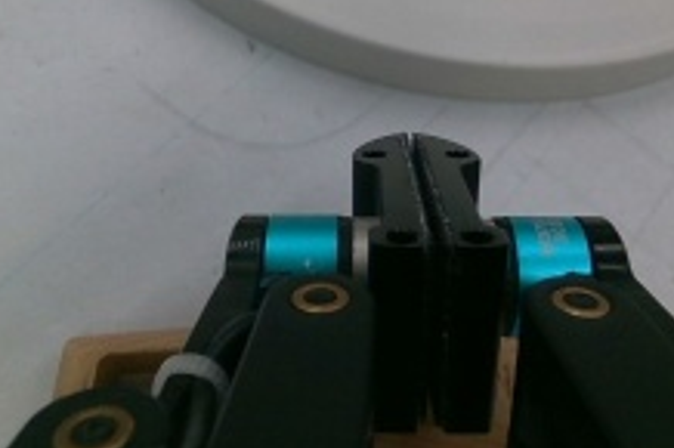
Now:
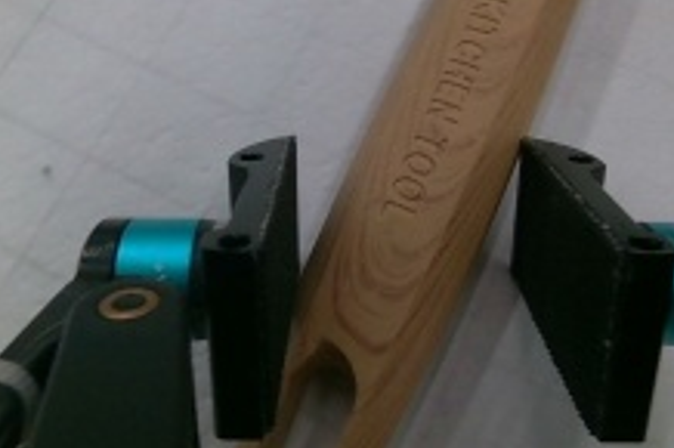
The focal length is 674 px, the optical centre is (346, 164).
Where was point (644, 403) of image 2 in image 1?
on the gripper
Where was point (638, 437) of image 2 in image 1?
on the gripper
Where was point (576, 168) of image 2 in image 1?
on the gripper
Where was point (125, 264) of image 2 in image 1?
on the gripper
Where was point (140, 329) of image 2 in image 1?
on the gripper
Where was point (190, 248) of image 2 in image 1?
on the gripper
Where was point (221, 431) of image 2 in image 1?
on the gripper
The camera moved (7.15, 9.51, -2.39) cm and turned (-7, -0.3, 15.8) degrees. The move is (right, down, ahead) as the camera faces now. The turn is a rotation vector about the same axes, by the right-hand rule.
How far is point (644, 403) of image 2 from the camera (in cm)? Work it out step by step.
Same point in image 1: it moves with the camera, so can't triangulate
Estimated depth: about 7.3 cm
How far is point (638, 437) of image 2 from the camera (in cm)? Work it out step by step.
Same point in image 1: it moves with the camera, so can't triangulate
Estimated depth: about 7.4 cm
